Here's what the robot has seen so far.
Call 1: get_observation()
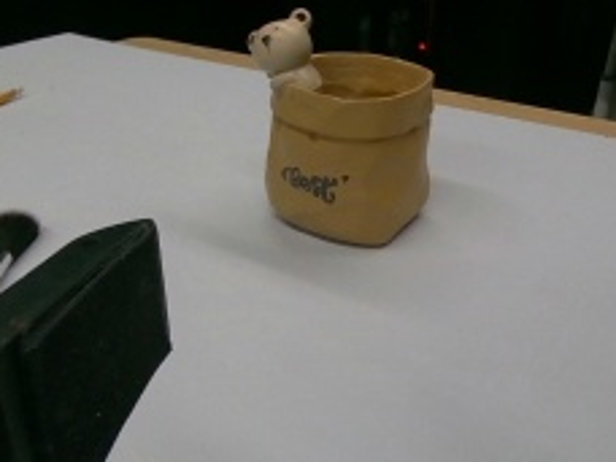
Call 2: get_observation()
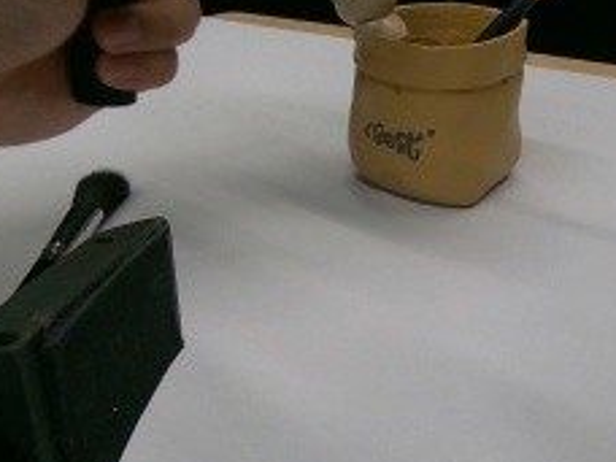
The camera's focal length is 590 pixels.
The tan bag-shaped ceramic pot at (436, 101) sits 0.245 meters from the camera.
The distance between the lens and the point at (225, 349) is 0.212 meters.
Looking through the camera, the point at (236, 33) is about 0.589 meters away.
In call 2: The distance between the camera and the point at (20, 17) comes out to 0.198 meters.
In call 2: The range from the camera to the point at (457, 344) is 0.199 meters.
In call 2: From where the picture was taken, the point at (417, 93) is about 0.247 meters away.
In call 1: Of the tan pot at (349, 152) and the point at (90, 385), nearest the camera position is the point at (90, 385).
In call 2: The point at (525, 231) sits 0.250 meters from the camera.
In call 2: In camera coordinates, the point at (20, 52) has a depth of 0.209 meters.
